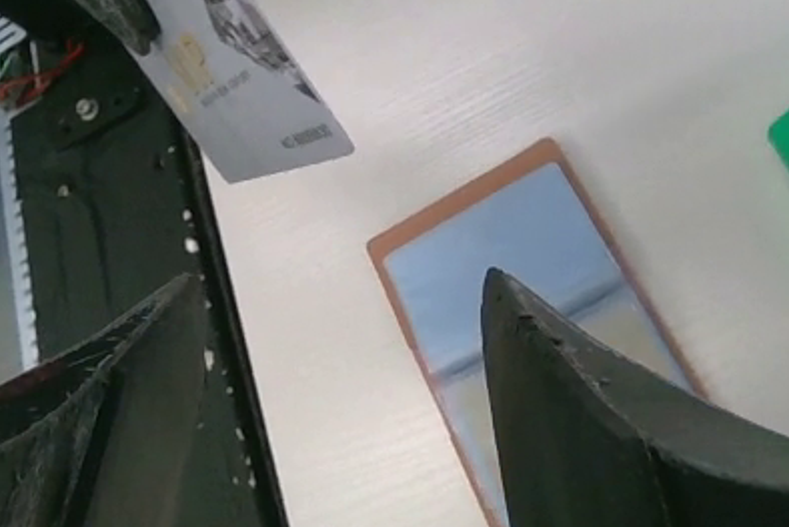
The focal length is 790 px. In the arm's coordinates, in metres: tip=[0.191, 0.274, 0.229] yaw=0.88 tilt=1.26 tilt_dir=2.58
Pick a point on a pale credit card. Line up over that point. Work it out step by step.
Pale credit card: at (219, 65)
Going straight down, the gripper lands at: (538, 401)
Offset right in the image ≈ -0.025 m
Offset up in the image ≈ 0.049 m
Image right, in the arm's axes = (cos(yaw), sin(yaw)) = (cos(0.88), sin(0.88)) = (0.637, 0.771)
Image up, in the arm's axes = (-sin(yaw), cos(yaw)) = (-0.771, 0.637)
Move = offset right × image right + offset up × image up = -0.025 × (0.637, 0.771) + 0.049 × (-0.771, 0.637) = (-0.054, 0.012) m
Target = tip + move = (0.191, 0.274) + (-0.054, 0.012) = (0.137, 0.286) m
Distance to move = √((-0.054)² + 0.012²) = 0.055 m
Lined up before moving (within 0.02 m)? 0.055 ≥ 0.02, so no
